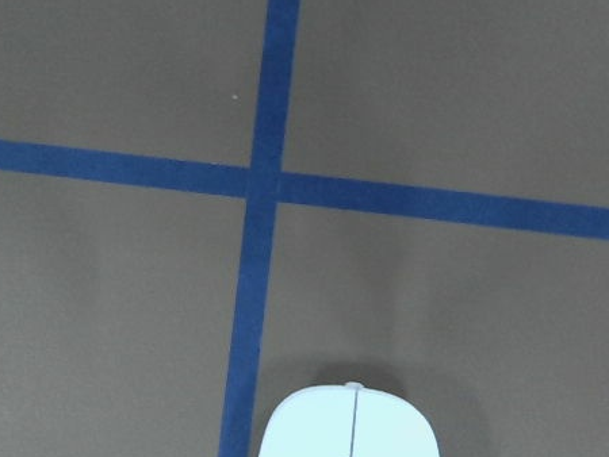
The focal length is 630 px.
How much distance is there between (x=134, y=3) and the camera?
18.9 cm

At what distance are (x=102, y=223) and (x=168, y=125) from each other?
0.124 feet

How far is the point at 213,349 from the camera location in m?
0.200

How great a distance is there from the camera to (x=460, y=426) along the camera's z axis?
19.6cm

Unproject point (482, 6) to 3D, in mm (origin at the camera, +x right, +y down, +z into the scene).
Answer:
(51, -64, 181)

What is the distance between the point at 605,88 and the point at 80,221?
163mm

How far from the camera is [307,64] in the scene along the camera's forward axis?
0.613ft

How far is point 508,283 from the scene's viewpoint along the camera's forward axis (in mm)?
189

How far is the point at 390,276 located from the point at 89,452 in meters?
0.114

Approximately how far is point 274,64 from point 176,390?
0.351 ft

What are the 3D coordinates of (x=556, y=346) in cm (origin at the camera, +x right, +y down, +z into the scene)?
(7.6, 3.6, 19.0)

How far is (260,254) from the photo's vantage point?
195mm

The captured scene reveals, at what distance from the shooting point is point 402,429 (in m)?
0.181

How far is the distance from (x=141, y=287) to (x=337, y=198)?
68 mm

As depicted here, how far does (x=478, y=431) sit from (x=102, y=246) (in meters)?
0.131

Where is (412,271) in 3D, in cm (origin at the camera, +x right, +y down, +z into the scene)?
(3.3, 1.3, 19.1)

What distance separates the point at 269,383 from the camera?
20.0 centimetres

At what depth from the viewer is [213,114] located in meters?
0.191
